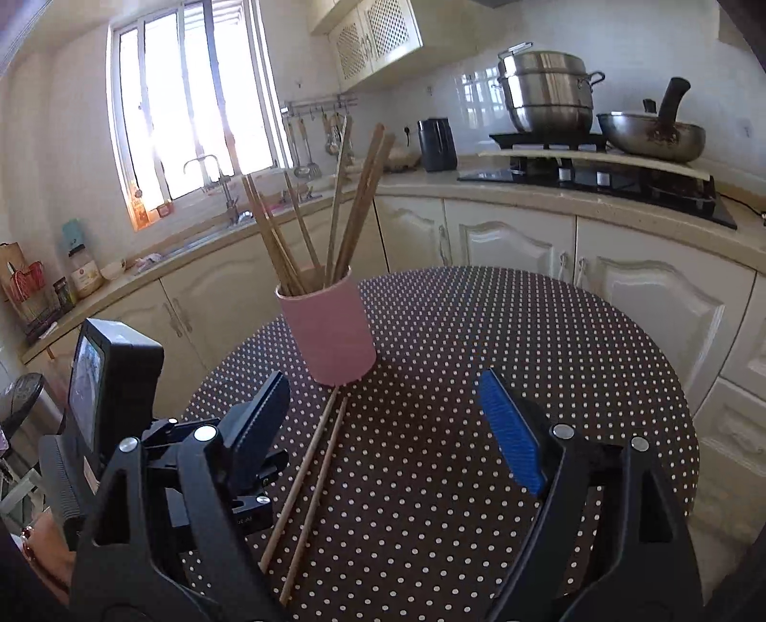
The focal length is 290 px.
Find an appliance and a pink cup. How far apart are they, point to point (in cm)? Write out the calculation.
Appliance: at (437, 143), depth ~ 106.1 cm
Pink cup: at (328, 322), depth ~ 26.9 cm
Difference across the image ~ 68.8 cm
Depth difference = 106.1 - 26.9 = 79.2 cm
Total distance = sqrt(difference across the image**2 + depth difference**2) = sqrt(68.8**2 + 79.2**2) = 104.9 cm
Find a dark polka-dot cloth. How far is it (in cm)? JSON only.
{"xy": [424, 519], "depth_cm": 16.0}
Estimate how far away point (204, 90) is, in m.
1.107
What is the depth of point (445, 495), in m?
0.174
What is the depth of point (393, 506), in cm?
17.4
